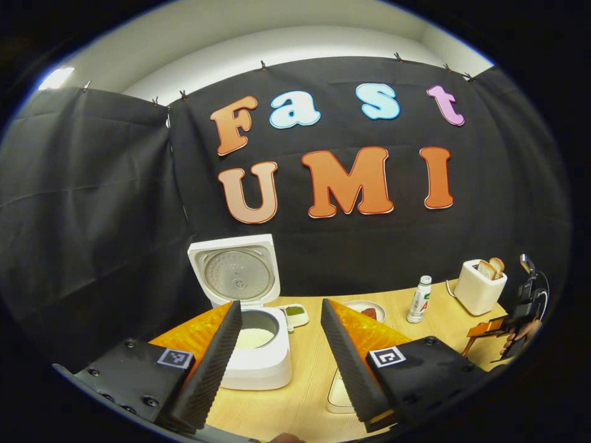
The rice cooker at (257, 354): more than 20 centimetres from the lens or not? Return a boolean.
True
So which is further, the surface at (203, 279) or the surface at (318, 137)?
surface at (318, 137)
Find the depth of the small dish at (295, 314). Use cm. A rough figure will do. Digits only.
68
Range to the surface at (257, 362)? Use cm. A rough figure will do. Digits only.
28
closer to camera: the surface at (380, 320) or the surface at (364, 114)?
surface at (380, 320)
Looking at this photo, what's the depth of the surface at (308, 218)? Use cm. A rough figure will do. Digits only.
84
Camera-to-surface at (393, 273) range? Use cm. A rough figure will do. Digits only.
78
